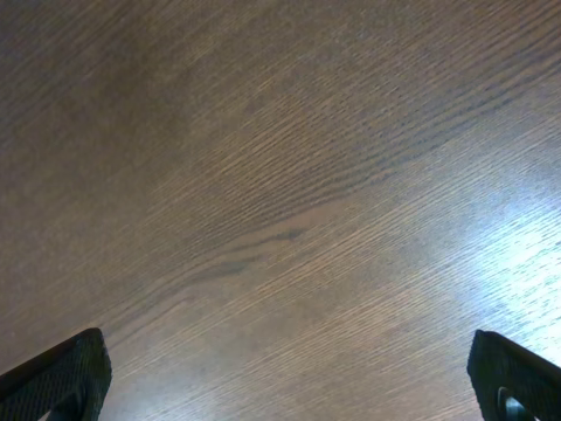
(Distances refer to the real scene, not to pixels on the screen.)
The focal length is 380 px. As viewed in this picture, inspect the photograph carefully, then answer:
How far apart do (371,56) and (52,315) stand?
1.022 ft

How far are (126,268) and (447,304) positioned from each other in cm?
23.9

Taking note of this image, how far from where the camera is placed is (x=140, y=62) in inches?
10.08

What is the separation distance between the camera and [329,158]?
0.255m

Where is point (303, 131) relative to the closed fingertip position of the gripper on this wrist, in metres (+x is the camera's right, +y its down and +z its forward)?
(0.013, -0.087, 0.158)

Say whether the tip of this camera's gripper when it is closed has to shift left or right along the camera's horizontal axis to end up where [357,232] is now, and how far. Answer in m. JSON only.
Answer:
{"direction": "right", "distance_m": 0.051}

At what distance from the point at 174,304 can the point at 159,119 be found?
0.455 feet

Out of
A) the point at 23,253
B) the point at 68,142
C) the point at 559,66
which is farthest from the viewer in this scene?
the point at 23,253

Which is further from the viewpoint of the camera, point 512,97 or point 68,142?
point 68,142

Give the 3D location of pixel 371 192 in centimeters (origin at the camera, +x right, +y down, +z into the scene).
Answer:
(6.2, -1.2, 25.7)

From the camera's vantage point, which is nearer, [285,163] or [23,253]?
[285,163]

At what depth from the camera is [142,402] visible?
0.320 metres

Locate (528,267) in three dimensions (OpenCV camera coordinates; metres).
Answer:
(0.172, 0.039, 0.255)

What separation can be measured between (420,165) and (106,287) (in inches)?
9.83

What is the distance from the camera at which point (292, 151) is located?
0.257 m

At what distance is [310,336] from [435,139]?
0.167m

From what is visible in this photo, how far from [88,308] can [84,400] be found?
24.8cm

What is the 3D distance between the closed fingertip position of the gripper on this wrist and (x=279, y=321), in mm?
199

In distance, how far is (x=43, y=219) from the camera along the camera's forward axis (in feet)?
0.957

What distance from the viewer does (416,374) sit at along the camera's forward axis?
0.284 m

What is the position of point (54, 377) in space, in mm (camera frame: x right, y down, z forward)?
(-44, 32, 74)

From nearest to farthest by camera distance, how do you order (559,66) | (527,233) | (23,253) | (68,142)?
(559,66) → (527,233) → (68,142) → (23,253)

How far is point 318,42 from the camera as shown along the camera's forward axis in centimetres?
24.0

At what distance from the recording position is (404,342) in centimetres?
27.9

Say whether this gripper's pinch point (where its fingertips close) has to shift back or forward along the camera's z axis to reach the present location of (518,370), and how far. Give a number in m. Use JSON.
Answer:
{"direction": "back", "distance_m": 0.021}

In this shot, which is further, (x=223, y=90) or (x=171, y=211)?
(x=171, y=211)

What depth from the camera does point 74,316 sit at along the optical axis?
30.8 cm
